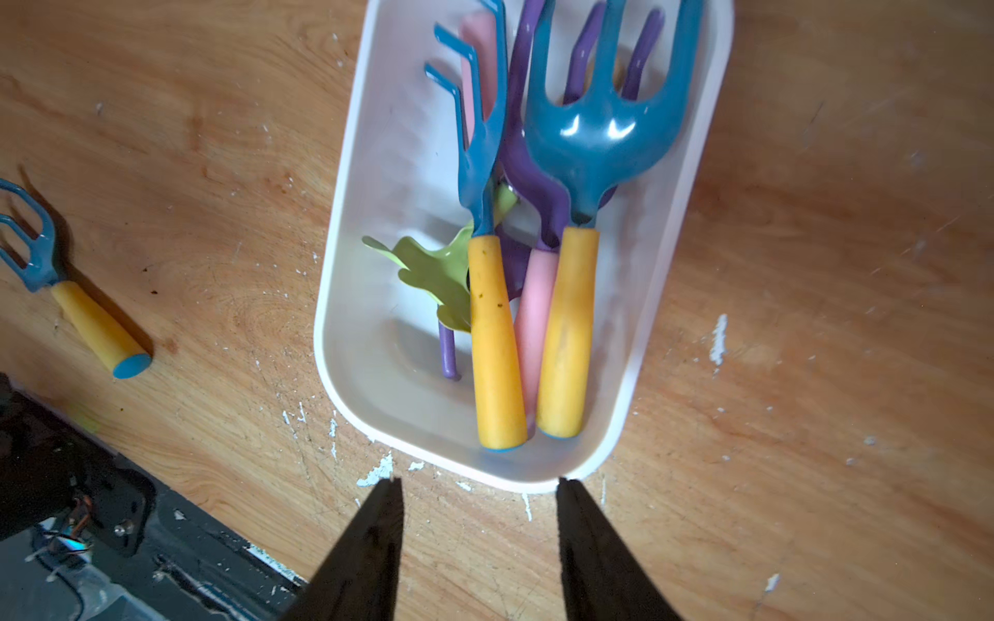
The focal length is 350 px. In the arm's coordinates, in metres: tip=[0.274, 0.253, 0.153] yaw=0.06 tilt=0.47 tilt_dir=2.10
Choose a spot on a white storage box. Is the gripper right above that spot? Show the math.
White storage box: at (391, 393)
Going straight down, the gripper lands at: (527, 402)
Offset right in the picture: about -0.088 m
Offset up in the picture: about -0.008 m, after correcting for the viewing angle (in raw pixels, the point is above the landing spot)
Picture right, in the arm's axes = (cos(yaw), sin(yaw)) = (cos(0.06), sin(0.06)) = (0.998, 0.060)
Picture up, in the arm's axes = (-sin(yaw), cos(yaw)) = (-0.060, 0.998)
Move = offset right * picture right + offset up * picture up = -0.088 * (0.998, 0.060) + (-0.008) * (-0.060, 0.998) = (-0.087, -0.013) m
Goal = tip + move = (0.274, 0.253) + (-0.087, -0.013) = (0.187, 0.240) m
Distance to move = sqrt((-0.087)^2 + (-0.013)^2) = 0.088 m
Lined up (within 0.02 m)? 0.088 >= 0.02, so no
